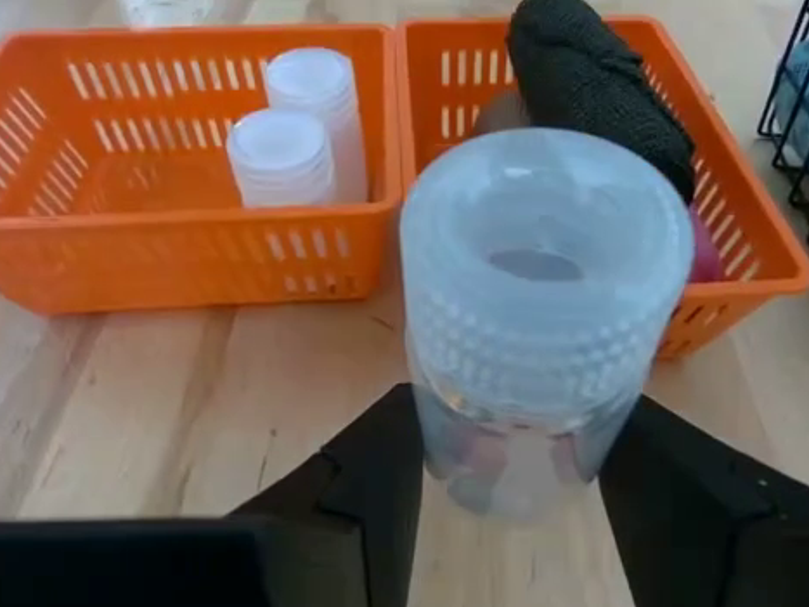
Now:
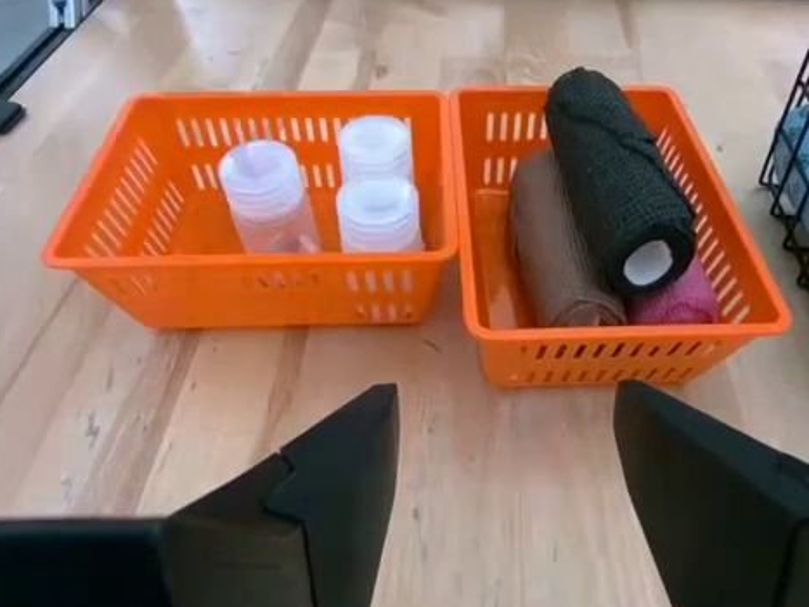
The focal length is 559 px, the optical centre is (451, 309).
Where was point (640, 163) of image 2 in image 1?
[623, 86]
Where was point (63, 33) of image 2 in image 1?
out of view
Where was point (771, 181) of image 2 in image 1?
[772, 130]
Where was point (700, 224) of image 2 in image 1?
[698, 165]
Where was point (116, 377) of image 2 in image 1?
out of view
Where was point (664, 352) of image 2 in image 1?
hidden
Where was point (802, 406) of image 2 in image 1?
out of view
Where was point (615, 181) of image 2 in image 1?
[594, 109]
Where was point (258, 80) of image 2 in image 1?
hidden
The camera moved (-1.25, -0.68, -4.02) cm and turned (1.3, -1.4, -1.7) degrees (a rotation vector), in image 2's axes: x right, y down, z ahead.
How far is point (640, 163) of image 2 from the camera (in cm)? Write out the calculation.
Match in image 1: (623, 86)
Lens distortion: small
Corrected for the turn = (623, 86) rotated by (-1.3, 1.4, 1.7) degrees = (643, 104)
Parallax in y = 104 - 163 = -59 px
Pixels from centre = 104 - 309 = -205 px
Depth = (focal length · move down - pixels from centre · move ahead) / parallax = (559 · (-0.68) - (-205) · (-4.02)) / (-59) = (-380.12 - 824.1) / (-59) = -1204.22 / (-59) = 20.4 cm
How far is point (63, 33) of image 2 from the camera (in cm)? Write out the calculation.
Match in image 1: out of view, so can't triangulate
Depth by eye ≈ 41.9 cm
